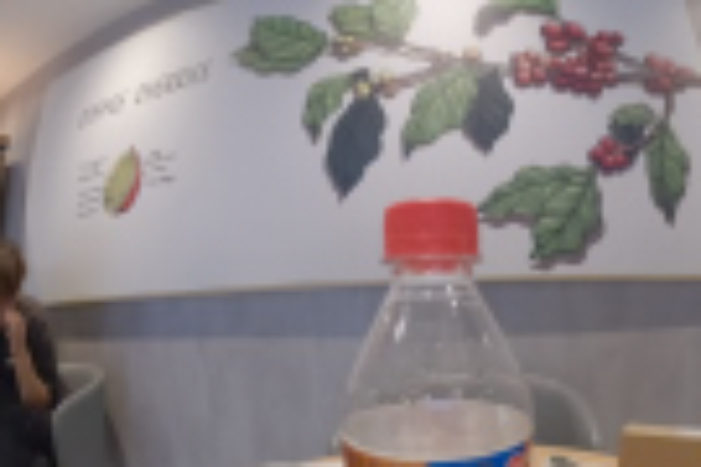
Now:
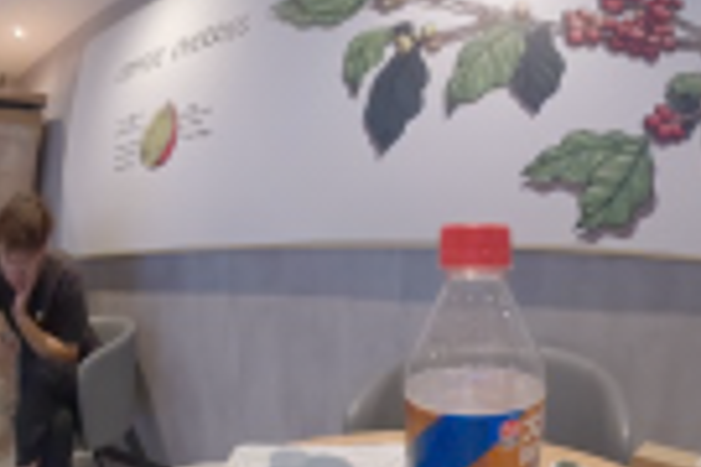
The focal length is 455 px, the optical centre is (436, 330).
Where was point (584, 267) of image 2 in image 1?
[540, 294]
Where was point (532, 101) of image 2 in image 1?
[484, 141]
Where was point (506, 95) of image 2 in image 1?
[459, 137]
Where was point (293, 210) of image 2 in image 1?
[259, 254]
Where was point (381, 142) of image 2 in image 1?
[342, 186]
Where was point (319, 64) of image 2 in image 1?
[280, 110]
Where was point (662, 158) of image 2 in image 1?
[607, 187]
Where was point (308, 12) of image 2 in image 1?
[269, 59]
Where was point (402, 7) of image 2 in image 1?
[359, 54]
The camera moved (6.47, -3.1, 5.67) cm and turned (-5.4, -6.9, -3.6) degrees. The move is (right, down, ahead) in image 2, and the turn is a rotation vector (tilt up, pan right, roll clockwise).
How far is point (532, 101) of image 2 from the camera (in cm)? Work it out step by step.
Match in image 1: (484, 141)
Lens distortion: too large to triangulate
Estimated depth ≈ 114.3 cm
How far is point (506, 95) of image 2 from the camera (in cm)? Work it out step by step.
Match in image 1: (459, 137)
Lens distortion: too large to triangulate
Estimated depth ≈ 115.4 cm
